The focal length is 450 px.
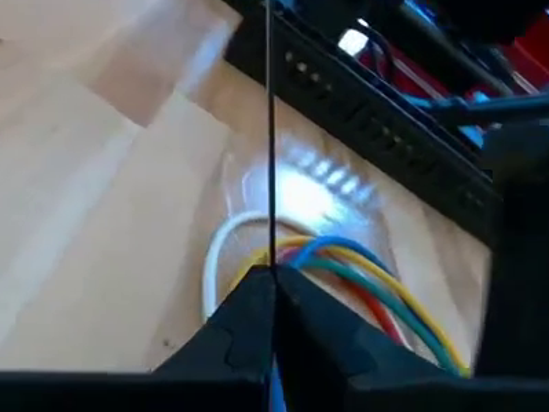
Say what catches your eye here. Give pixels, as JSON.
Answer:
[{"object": "thin dark strip", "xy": [271, 115]}]

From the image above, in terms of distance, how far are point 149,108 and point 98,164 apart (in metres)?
0.064

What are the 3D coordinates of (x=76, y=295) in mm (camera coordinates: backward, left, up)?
(-142, 66, -30)

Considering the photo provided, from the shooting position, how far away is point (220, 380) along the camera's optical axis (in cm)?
3.4

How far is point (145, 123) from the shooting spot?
0.229 meters

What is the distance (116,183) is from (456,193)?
1.057 feet

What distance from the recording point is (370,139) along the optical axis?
391 millimetres

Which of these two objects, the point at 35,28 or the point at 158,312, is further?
the point at 35,28

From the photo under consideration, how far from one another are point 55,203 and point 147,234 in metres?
0.039

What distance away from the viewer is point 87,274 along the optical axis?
0.492 ft

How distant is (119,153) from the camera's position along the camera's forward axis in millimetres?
201

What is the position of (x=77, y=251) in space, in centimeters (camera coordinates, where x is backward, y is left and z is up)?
(-15.4, 7.1, -1.6)

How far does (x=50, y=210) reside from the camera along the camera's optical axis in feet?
0.515

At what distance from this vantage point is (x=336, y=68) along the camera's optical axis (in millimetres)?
362

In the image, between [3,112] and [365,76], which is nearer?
[3,112]

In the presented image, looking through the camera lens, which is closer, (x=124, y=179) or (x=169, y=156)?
(x=124, y=179)

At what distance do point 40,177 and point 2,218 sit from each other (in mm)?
27

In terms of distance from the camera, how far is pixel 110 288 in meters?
0.153
